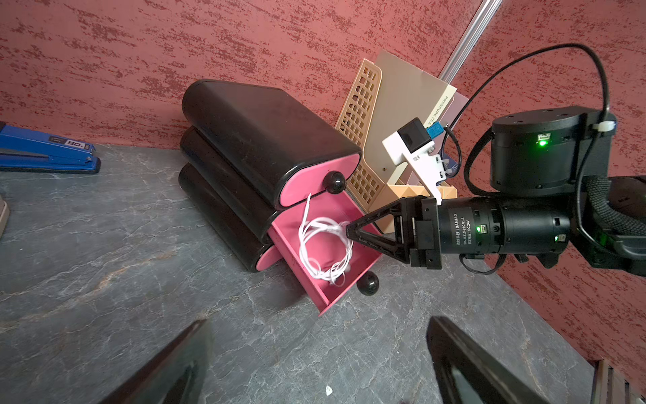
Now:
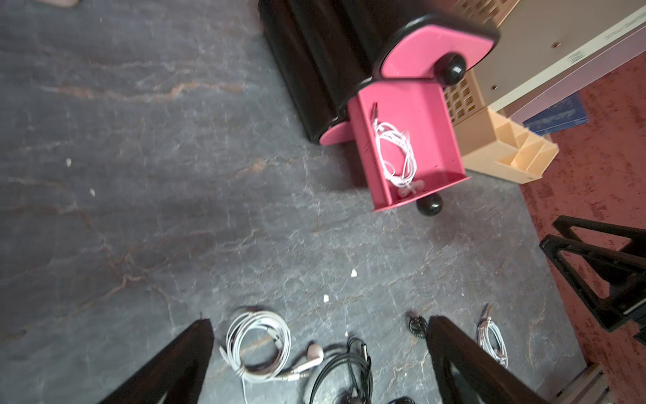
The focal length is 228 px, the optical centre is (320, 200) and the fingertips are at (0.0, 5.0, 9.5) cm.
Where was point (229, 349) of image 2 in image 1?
out of view
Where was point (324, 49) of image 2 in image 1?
[235, 199]
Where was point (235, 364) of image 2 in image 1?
out of view
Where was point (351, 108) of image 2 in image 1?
[271, 235]
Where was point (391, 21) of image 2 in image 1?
[274, 175]
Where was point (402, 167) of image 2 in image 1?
[333, 258]
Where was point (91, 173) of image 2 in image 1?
out of view
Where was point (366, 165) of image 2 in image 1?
[298, 276]
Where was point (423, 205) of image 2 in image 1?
[364, 287]
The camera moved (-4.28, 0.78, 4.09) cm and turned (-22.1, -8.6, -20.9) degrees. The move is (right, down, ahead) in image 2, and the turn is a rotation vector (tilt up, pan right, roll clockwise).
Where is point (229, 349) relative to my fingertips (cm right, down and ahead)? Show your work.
Same point in image 1: out of view, so can't triangulate
Depth ≈ 19.5 cm
Right of the camera ≈ -7.8 cm
Down from the camera ≈ 12.0 cm
Offset = (right, down, depth) - fingertips = (-7.8, 12.0, 19.5) - (0.0, 5.0, 9.5) = (-7.8, 7.0, 10.0) cm
Between the fingers? no
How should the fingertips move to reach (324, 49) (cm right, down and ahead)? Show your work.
Same point in image 1: (235, 199)
Lens distortion: small
Corrected for the turn = (235, 199) rotated by (22.1, 8.6, 20.9) degrees = (288, 83)
Parallax in x = 288 - 324 = -36 px
Pixels from centre = 288 - 320 = -32 px
Depth = (focal length × move right - pixels from centre × move ahead) / parallax = (228 × (-4.28) - (-32) × 4.09) / (-36) = (-975.84 - (-130.88)) / (-36) = -844.96 / (-36) = 23.5 cm
Right of the camera ≈ 0.4 cm
Down from the camera ≈ -14.6 cm
Offset = (right, down, depth) - fingertips = (0.4, -14.6, 23.5) - (0.0, 5.0, 9.5) = (0.4, -19.6, 14.0) cm
Between the fingers? no
